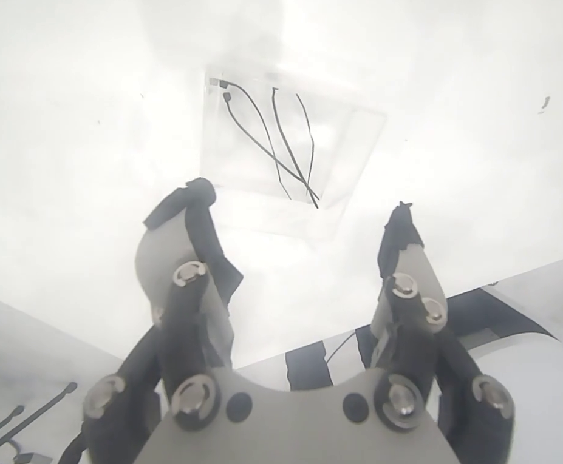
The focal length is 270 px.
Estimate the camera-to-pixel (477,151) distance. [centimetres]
About 19.6cm
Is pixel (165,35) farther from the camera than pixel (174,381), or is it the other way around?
Pixel (165,35)
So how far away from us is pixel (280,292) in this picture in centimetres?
About 29.2cm
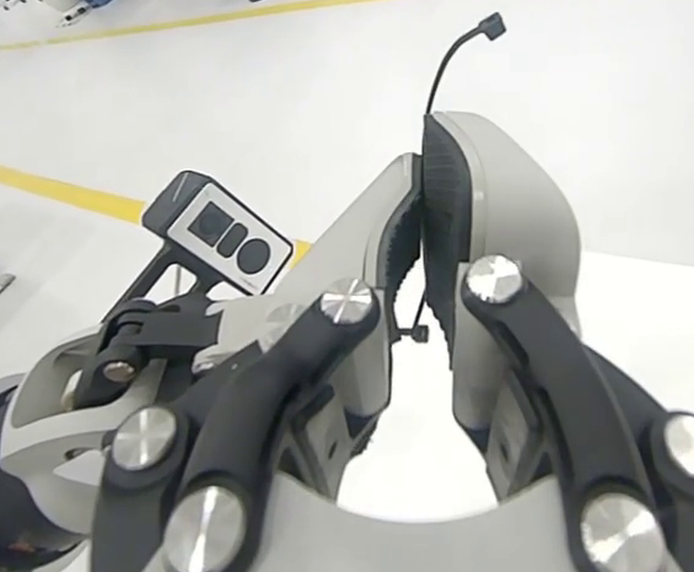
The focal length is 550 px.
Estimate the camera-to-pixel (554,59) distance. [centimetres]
About 163.4cm
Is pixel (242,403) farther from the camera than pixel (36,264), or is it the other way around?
Pixel (36,264)
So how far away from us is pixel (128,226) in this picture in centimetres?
About 234.8cm
